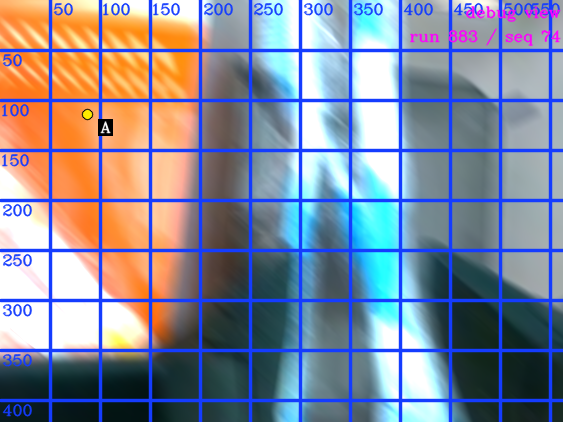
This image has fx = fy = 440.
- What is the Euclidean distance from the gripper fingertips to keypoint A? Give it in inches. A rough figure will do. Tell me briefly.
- About 6 inches.
